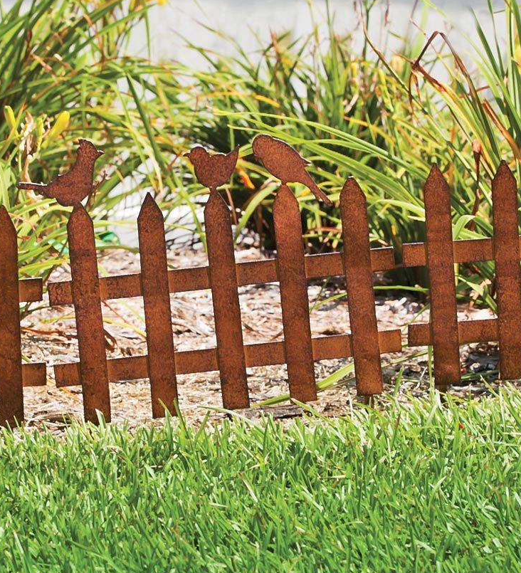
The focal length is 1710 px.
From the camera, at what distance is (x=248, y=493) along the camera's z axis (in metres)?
4.34

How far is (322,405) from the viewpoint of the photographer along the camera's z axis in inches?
248

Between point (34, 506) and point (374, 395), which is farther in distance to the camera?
point (374, 395)

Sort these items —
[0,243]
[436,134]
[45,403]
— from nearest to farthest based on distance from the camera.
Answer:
[0,243]
[45,403]
[436,134]

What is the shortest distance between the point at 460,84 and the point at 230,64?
3.61 metres

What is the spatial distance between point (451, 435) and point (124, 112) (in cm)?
400

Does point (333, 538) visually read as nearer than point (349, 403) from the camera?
Yes

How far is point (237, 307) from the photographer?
5.62 metres

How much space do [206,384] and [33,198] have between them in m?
1.03

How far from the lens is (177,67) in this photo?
9154mm

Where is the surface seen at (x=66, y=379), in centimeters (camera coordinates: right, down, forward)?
(-65, 31, 572)

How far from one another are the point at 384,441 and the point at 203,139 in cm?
578

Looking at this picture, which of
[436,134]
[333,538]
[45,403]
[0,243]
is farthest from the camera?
[436,134]

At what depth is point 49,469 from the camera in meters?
4.76

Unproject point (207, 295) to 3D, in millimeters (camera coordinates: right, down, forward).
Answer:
(-279, 45, 8976)

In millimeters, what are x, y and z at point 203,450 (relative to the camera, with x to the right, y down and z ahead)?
(-162, 469, 4890)

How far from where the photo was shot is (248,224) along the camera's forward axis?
10.6m

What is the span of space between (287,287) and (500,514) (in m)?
1.76

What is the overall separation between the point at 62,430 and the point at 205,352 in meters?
0.67

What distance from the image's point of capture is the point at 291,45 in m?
10.00

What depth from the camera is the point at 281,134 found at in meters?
6.58

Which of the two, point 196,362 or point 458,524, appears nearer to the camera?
point 458,524

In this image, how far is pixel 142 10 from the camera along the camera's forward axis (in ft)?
27.5
